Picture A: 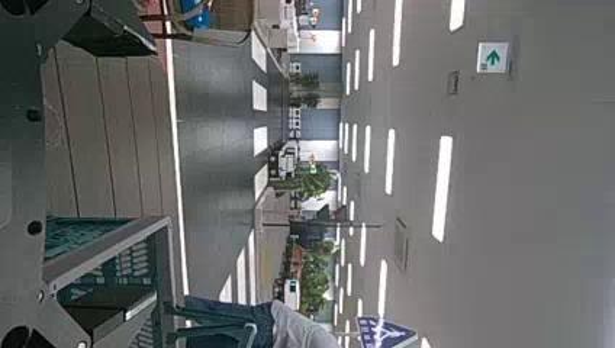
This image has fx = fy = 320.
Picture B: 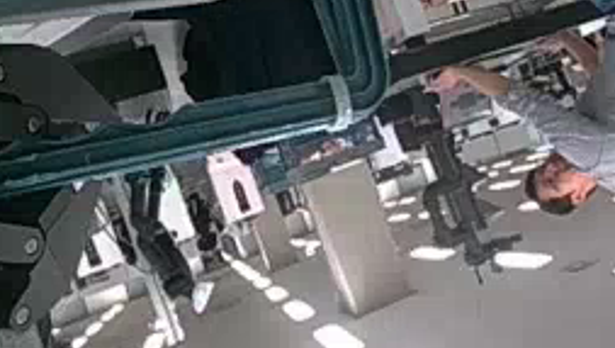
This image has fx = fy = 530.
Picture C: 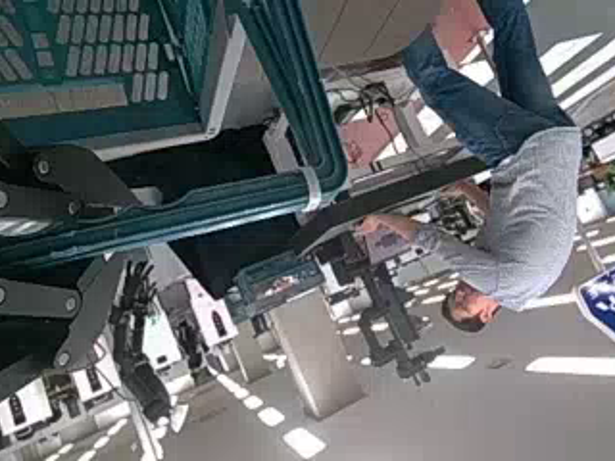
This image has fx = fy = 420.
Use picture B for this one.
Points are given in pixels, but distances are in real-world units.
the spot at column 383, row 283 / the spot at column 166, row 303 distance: 3.930 m.
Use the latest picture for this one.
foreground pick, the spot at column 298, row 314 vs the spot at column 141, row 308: The spot at column 141, row 308.
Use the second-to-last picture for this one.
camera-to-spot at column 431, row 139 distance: 2.186 m.
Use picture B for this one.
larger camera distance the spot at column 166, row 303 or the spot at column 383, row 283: The spot at column 383, row 283.
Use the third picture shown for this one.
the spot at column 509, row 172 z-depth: 1.482 m.
